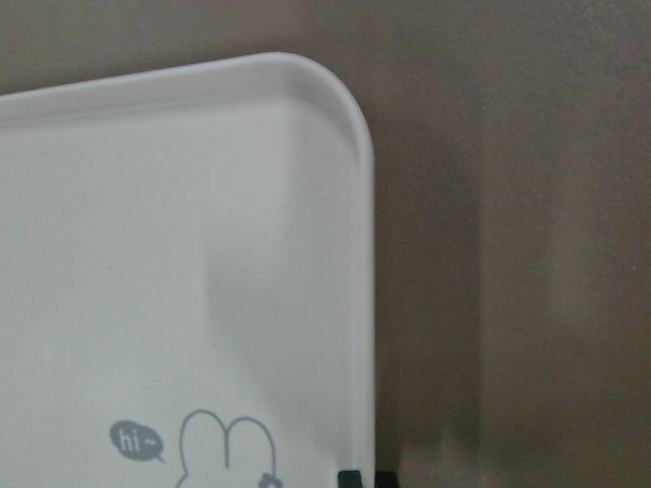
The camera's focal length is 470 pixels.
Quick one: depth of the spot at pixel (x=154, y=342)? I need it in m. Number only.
0.192

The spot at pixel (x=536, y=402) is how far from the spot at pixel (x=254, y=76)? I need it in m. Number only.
0.139

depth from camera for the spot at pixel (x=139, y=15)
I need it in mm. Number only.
188

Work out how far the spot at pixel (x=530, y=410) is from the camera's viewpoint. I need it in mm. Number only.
142

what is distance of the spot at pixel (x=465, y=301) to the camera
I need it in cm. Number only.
14.7

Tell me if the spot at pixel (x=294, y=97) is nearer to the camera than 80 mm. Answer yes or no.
no

